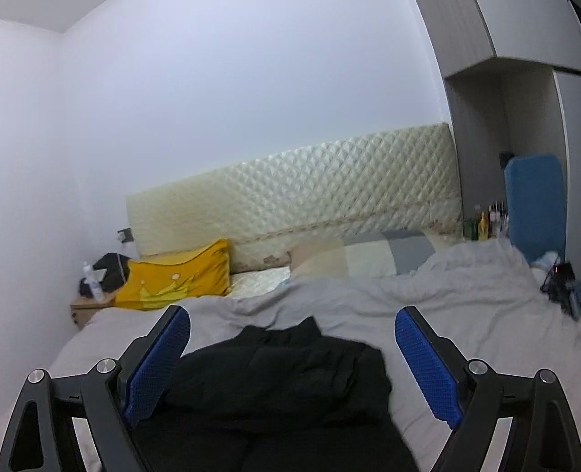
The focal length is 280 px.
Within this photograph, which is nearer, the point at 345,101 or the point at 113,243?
the point at 345,101

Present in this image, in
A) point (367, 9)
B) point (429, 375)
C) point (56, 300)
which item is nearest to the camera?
point (429, 375)

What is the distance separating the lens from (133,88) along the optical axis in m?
1.257

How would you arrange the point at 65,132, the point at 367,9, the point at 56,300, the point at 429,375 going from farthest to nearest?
the point at 65,132 > the point at 56,300 > the point at 367,9 > the point at 429,375

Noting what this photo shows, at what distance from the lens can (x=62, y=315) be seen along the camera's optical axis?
1.187m

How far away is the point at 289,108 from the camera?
1.228m

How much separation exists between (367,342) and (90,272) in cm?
137.2

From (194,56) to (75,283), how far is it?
1.522 metres

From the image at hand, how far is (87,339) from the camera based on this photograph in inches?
33.97

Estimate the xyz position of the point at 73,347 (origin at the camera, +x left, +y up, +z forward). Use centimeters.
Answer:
(89.2, -46.6, 82.0)

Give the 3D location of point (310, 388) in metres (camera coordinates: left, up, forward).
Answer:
(-0.034, -0.265, 0.431)

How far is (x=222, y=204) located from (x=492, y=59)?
1.340 m

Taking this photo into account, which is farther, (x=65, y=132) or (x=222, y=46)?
(x=65, y=132)

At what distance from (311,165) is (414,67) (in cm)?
75.3

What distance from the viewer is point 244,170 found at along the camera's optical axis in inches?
49.73

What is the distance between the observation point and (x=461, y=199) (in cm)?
119.3

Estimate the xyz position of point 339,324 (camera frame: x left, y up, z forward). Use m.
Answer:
(-0.141, -0.252, 0.758)

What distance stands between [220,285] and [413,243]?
82.1 centimetres

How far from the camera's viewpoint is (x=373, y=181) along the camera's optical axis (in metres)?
1.191

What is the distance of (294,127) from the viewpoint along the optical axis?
125.0cm

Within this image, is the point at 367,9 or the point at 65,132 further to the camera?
the point at 65,132

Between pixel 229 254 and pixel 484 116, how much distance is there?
1.483 metres

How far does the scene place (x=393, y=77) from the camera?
3.721ft
